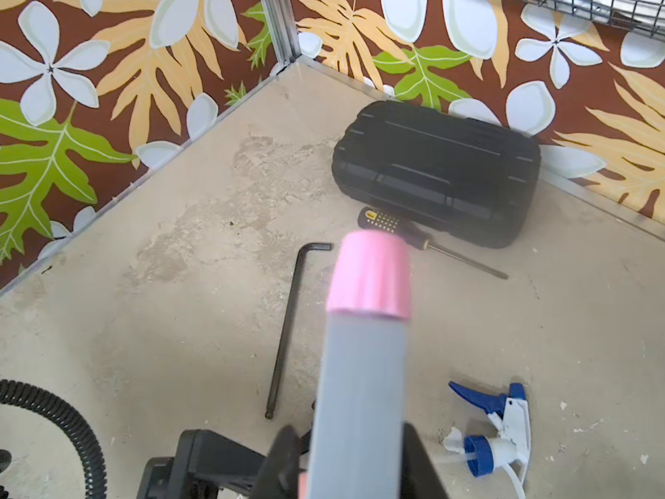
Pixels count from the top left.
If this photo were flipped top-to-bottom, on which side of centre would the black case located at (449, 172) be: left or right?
Right
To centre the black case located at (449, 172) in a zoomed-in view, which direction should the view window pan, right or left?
Right
